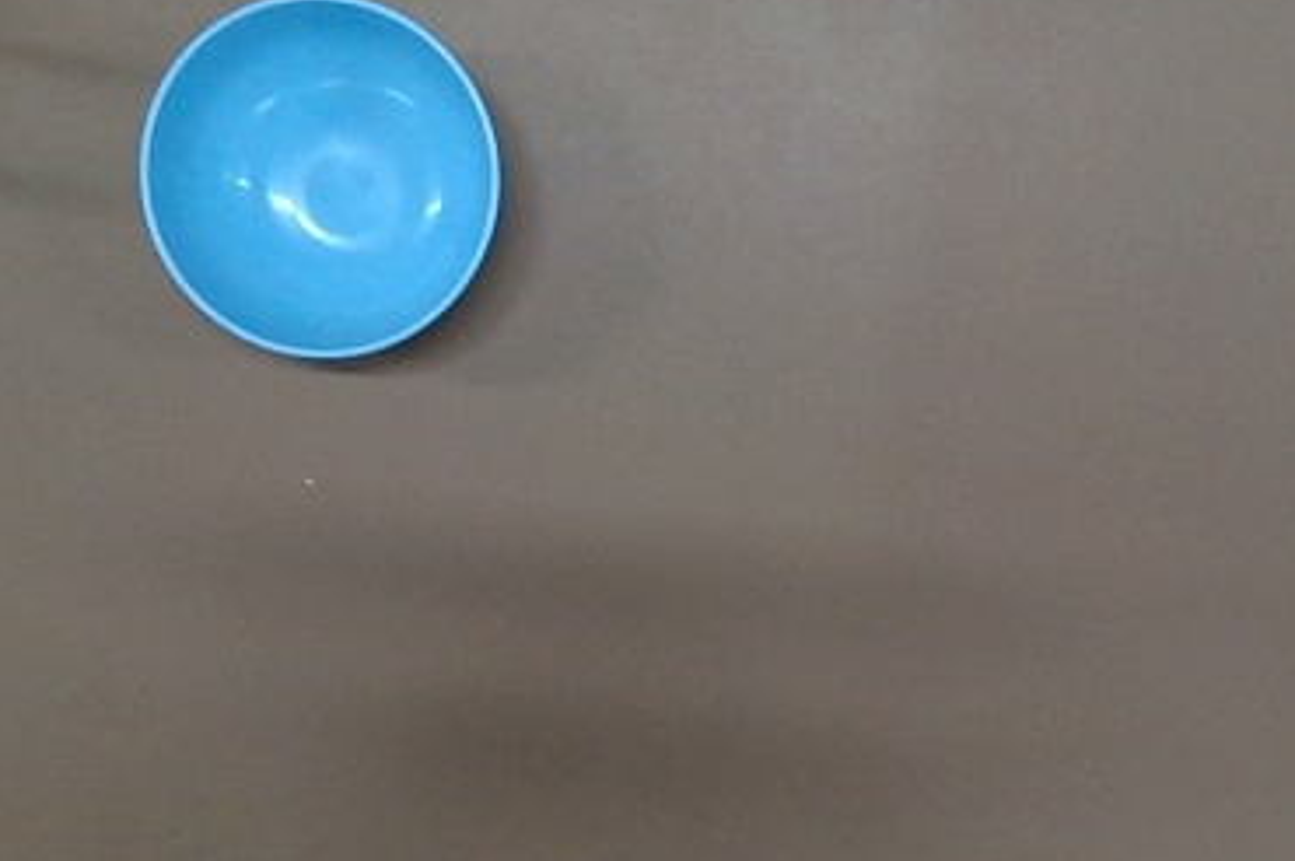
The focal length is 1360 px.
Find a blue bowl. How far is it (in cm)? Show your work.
Position in the image: (320, 141)
Edges: (141, 176), (498, 176)
Size in pixels = 498 - 141 = 357 px
True size ≈ 13.4 cm
Depth = focal length * true size / size in pixels = 1360 * 13.4 / 357 = 51.0 cm
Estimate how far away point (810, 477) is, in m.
0.57
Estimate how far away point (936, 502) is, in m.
0.57
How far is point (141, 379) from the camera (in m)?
0.57
